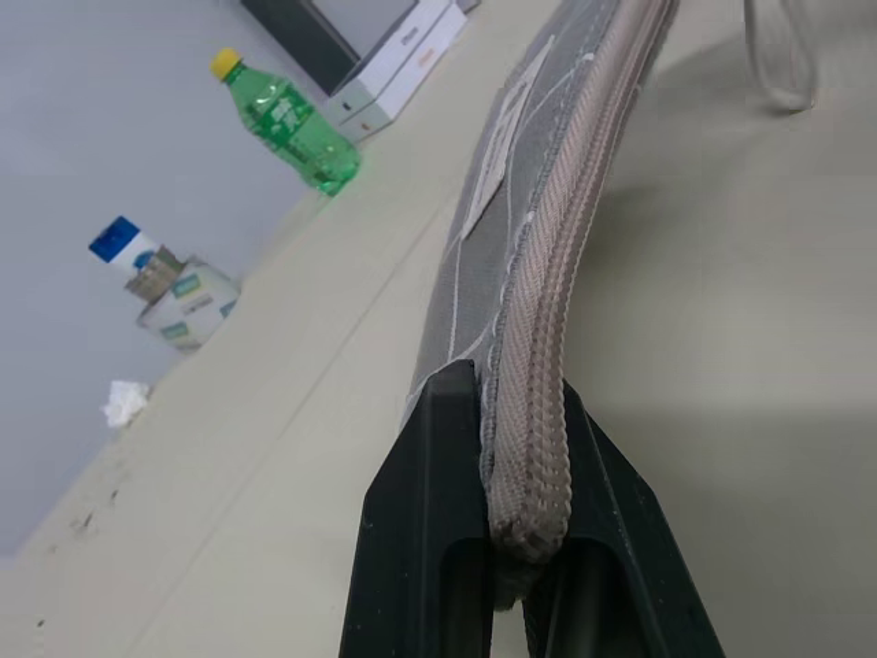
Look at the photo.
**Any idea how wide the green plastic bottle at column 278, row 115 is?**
2.3 in

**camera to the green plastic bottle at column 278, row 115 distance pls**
19.5 in

